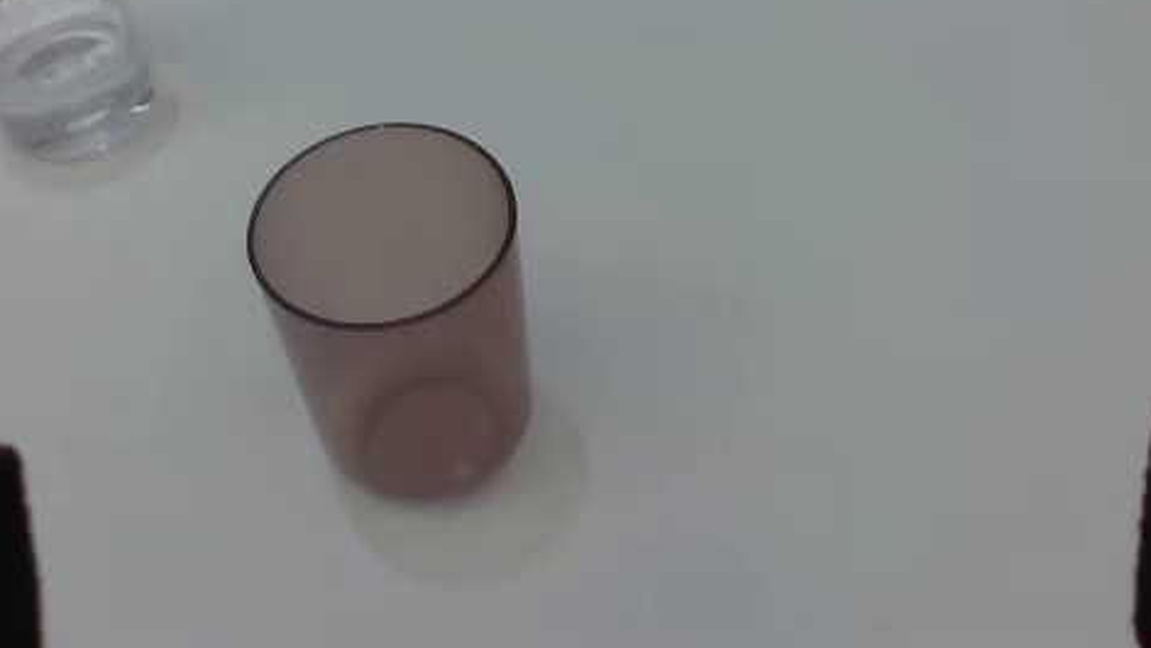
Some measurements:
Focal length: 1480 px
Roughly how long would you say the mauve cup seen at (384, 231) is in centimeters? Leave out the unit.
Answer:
10.3
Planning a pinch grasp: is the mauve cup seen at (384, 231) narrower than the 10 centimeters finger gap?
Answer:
Yep.
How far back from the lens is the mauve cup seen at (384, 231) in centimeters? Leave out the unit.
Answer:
42.2
